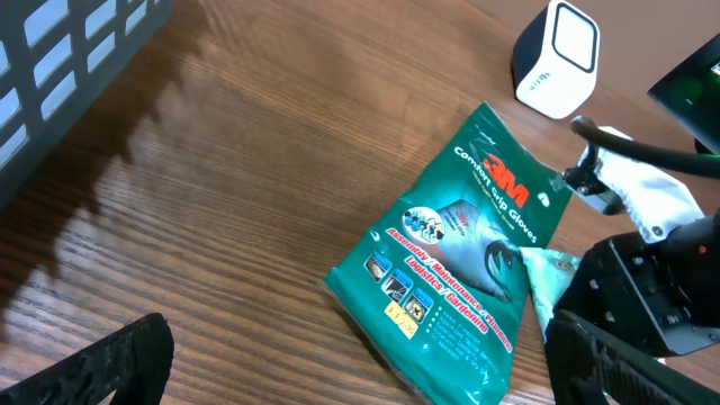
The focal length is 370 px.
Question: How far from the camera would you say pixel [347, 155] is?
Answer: About 304mm.

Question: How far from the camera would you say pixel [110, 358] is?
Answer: About 71mm.

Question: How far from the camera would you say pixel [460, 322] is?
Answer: About 230mm.

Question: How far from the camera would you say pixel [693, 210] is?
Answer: About 221mm.

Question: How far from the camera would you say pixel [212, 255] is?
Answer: About 219mm.

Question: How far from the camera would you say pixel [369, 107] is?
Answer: About 345mm.

